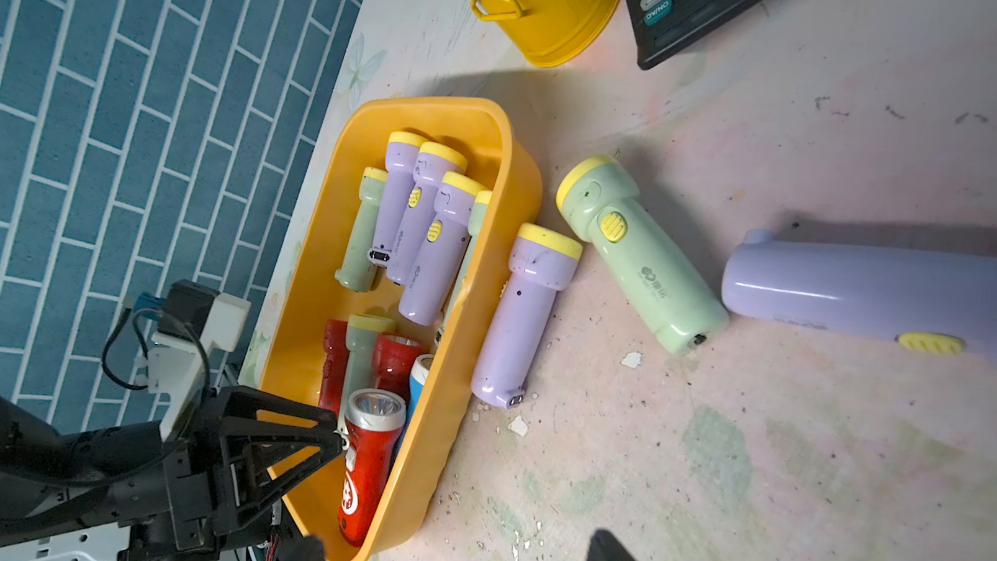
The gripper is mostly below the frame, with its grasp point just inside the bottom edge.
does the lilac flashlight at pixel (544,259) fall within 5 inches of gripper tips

No.

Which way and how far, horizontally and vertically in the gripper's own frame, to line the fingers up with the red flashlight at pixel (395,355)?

Left: 1.7 inches / down: 4.0 inches.

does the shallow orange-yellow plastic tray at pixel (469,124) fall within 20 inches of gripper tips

Yes.

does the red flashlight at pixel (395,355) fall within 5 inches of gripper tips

No.

